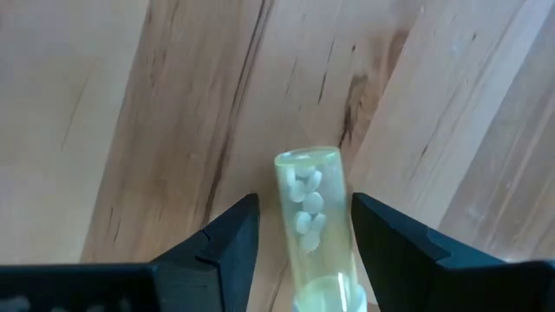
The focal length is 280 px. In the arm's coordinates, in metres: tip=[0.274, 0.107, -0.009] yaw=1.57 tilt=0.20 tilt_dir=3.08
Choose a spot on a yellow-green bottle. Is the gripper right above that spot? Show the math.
Yellow-green bottle: at (314, 227)
Where the gripper would land: (310, 203)
Error right in the image ≈ 0.001 m
Error up in the image ≈ -0.007 m
Image right, in the arm's axes = (cos(yaw), sin(yaw)) = (cos(1.57), sin(1.57)) = (0.001, 1.000)
Image up, in the arm's axes = (-sin(yaw), cos(yaw)) = (-1.000, 0.001)
Move = error right * image right + error up * image up = 0.001 * (0.001, 1.000) + (-0.007) * (-1.000, 0.001) = (0.007, 0.001) m
Goal = tip + move = (0.274, 0.107) + (0.007, 0.001) = (0.281, 0.108) m
Length of the move = sqrt(0.007^2 + 0.001^2) = 0.007 m
Lined up (within 0.02 m)? 0.007 < 0.02, so yes
